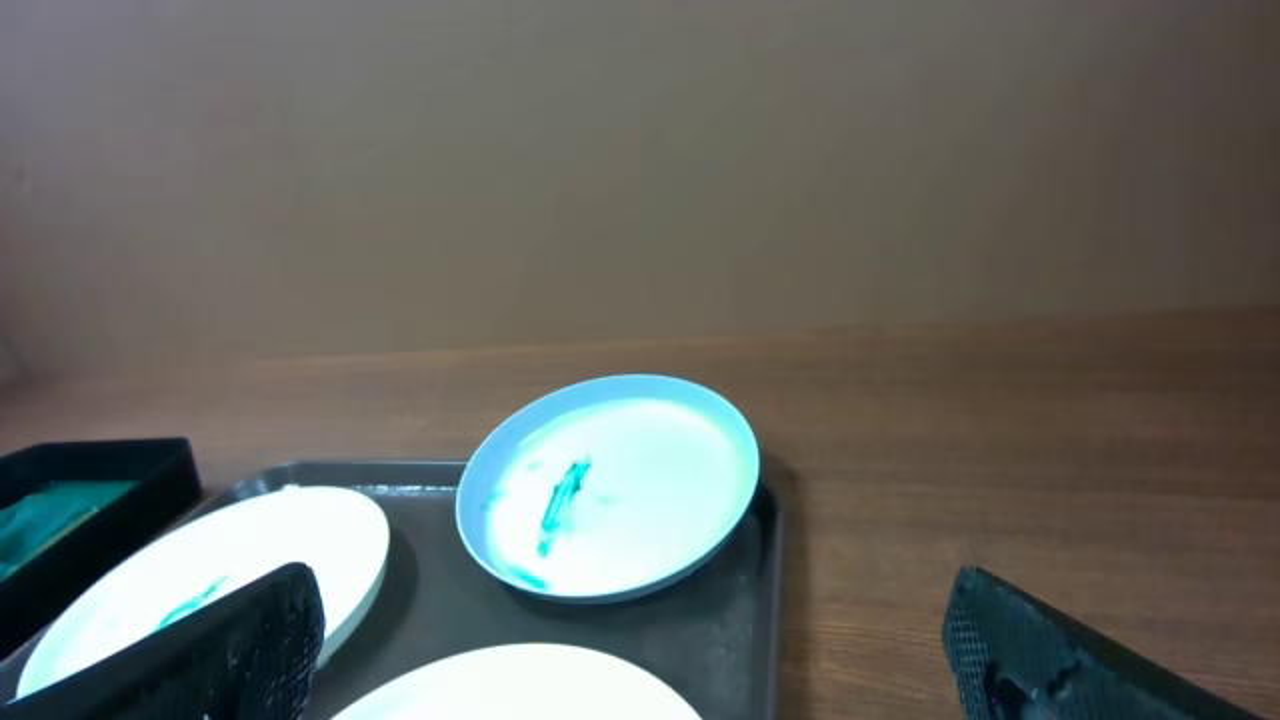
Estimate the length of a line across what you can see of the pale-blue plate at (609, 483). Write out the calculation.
Actual size ~ 18.3 cm
Edges: (459, 487), (757, 487)
Apparent size = 757 - 459 = 298 px
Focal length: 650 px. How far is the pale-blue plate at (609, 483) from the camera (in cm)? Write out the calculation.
Distance = focal length * actual size / apparent size = 650 * 18.3 / 298 = 39.9 cm
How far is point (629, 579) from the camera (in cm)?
34.4
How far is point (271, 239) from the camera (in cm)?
68.2
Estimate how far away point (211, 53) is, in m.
0.601
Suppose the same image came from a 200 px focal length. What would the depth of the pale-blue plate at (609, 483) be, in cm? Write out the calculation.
Distance = focal length * actual size / apparent size = 200 * 18.3 / 298 = 12.3 cm
